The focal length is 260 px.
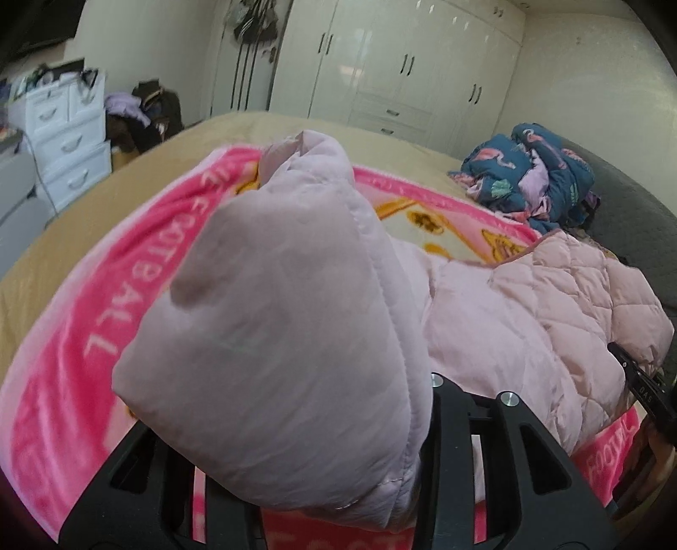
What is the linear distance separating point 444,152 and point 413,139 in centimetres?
40.8

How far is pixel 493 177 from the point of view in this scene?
0.846 meters

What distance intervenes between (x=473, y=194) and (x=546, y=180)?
17.46 inches

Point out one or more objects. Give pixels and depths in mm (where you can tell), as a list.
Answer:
- pink cartoon blanket [85,317]
- pale pink quilted jacket [275,339]: 55 mm
- beige bed [42,254]
- grey headboard [626,229]

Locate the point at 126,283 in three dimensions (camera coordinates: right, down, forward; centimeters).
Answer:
(-25.3, 1.7, 23.6)

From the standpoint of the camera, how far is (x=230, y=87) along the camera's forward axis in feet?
7.722

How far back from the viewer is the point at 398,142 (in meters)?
1.452

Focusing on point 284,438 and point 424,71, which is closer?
point 284,438

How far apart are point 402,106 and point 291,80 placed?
1126mm

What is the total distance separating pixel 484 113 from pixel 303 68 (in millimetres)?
1964

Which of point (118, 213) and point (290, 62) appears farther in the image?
point (290, 62)

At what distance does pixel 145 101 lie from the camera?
1.185 m

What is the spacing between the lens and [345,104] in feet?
7.169

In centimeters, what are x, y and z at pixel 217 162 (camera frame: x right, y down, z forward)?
(-28.4, -25.1, 53.3)

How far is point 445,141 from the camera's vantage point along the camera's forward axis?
7.982ft

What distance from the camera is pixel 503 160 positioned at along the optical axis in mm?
915

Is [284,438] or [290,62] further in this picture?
[290,62]

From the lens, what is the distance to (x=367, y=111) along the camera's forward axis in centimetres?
223.9
